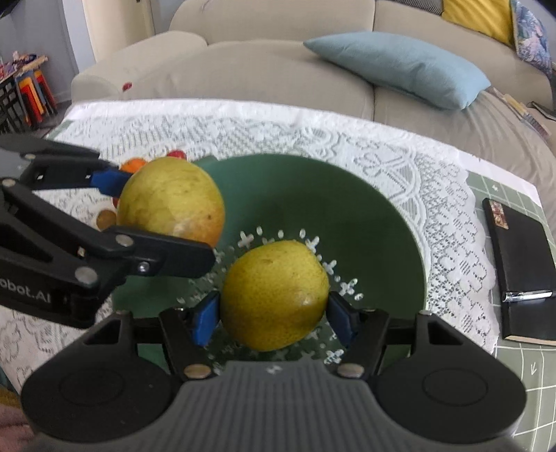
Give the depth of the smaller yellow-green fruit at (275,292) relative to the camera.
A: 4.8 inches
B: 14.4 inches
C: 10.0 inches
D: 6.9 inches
A
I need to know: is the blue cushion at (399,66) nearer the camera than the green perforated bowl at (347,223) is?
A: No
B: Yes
A
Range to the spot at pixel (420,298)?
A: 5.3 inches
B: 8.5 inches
A
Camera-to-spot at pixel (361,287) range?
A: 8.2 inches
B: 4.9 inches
A
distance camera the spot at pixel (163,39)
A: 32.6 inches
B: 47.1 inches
A
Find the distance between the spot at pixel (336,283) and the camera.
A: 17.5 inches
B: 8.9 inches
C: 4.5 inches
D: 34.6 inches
B
